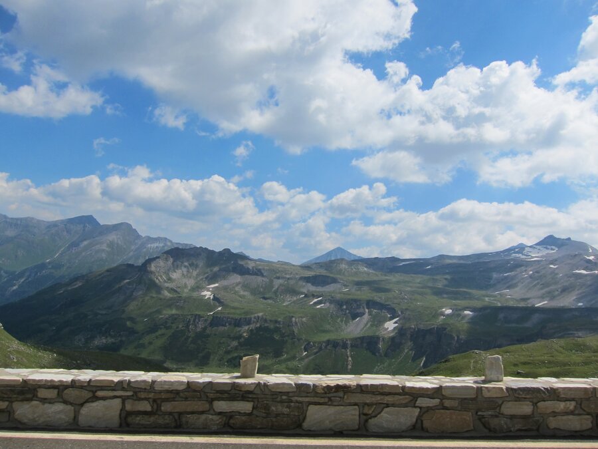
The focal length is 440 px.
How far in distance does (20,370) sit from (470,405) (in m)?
11.3

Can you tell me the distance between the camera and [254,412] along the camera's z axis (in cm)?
1000

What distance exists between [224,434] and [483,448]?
219 inches

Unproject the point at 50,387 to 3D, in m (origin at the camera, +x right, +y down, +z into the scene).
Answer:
(-5.71, 3.74, 10.02)

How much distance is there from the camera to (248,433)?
9820 mm

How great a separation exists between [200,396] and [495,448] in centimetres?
647

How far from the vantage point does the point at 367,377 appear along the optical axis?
10820mm

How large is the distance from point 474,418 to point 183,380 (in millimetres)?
6707

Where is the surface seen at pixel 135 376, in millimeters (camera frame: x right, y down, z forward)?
(-3935, 3670, 10531)

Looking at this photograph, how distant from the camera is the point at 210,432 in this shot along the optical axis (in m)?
9.83

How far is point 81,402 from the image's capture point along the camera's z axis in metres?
10.0

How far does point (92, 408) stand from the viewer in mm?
10023

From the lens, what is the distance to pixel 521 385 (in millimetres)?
10094

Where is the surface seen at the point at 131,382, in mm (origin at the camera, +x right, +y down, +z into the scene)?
(-3849, 3628, 10016)

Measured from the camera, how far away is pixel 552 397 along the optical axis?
9.91 m

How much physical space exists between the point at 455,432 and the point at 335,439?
278 cm

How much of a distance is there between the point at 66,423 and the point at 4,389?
159 centimetres

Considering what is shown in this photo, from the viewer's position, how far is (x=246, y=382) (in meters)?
9.95
